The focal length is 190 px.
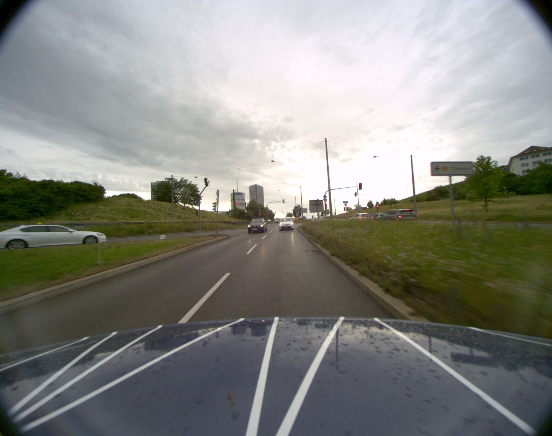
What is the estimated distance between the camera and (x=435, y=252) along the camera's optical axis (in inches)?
198

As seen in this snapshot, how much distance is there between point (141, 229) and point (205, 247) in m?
16.2

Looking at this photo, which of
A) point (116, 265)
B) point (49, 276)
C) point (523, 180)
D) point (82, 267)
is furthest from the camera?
point (523, 180)

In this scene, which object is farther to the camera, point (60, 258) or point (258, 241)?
point (258, 241)

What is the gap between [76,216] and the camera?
1299 inches

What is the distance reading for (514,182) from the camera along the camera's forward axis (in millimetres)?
69026

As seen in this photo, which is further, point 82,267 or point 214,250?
point 214,250

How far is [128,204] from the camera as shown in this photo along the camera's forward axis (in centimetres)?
4418

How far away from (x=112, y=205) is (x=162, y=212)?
30.4ft

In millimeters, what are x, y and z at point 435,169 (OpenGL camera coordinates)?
(6573, 2096, -8022)

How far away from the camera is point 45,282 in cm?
498

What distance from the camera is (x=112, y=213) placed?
1468 inches

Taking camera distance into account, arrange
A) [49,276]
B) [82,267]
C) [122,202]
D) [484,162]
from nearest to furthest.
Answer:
[49,276] → [82,267] → [484,162] → [122,202]

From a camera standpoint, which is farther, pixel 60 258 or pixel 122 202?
pixel 122 202

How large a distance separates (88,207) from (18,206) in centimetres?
938

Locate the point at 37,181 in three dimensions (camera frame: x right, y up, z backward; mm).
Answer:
(-42425, 6803, -34379)

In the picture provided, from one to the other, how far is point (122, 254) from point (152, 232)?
1668 cm

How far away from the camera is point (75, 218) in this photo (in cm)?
3191

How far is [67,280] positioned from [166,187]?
205 ft

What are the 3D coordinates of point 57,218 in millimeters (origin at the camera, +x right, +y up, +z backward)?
(-34694, 308, -30681)

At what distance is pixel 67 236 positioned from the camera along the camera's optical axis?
1187 cm

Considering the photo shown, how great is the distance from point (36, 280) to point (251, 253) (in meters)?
6.72

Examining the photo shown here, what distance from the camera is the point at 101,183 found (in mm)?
43688
